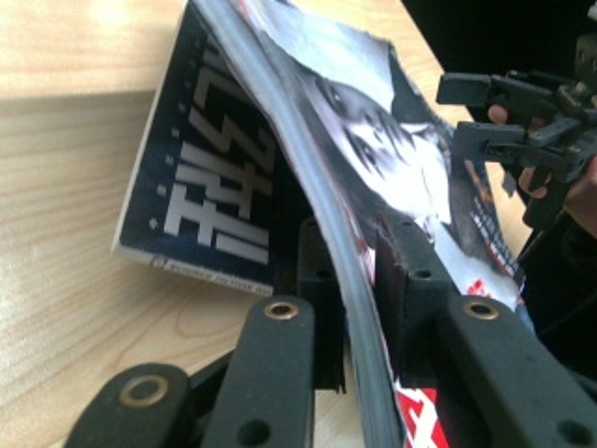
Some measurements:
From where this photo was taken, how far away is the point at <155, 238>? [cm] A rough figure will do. 13 cm
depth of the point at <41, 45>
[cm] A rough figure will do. 19 cm
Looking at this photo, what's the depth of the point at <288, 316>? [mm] 71 mm
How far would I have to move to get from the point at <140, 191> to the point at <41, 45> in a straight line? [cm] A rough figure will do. 11 cm
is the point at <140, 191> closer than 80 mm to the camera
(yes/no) no
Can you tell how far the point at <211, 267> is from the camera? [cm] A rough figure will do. 14 cm
